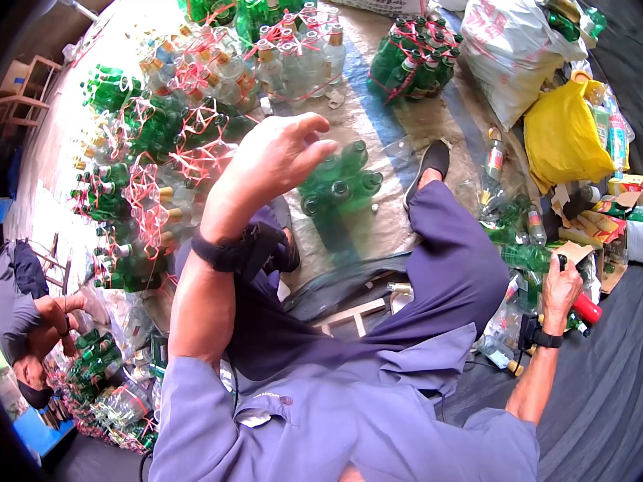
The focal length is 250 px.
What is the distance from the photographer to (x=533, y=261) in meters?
0.47

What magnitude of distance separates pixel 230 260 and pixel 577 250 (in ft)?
3.19

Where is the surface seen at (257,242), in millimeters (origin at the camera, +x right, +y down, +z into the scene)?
(-73, 2, 276)

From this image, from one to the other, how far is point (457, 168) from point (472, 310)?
0.57 meters

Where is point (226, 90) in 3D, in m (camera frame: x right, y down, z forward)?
(-0.281, -0.423, 0.572)

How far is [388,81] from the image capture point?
23.18 inches

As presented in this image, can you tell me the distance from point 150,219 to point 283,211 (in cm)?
38.0

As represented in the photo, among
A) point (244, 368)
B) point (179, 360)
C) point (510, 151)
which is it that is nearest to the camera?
point (179, 360)

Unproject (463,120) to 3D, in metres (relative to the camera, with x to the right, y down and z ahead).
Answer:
(0.485, -0.425, 0.688)

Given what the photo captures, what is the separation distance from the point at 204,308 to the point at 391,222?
63.3 cm

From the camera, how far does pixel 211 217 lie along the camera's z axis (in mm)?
233

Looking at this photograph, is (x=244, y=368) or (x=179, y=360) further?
(x=244, y=368)

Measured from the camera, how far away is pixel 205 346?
0.26 m

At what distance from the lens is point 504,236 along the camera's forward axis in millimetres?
665

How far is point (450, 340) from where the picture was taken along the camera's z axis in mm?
339

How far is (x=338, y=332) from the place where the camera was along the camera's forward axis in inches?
31.20

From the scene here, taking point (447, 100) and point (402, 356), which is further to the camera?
point (447, 100)

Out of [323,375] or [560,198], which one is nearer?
[323,375]

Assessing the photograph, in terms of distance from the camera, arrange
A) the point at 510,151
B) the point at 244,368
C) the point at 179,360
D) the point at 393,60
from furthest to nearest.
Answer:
the point at 510,151 → the point at 393,60 → the point at 244,368 → the point at 179,360

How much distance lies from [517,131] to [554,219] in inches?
15.92

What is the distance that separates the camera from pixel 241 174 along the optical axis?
0.22m

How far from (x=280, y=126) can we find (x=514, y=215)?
755 millimetres

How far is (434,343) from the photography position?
1.146ft
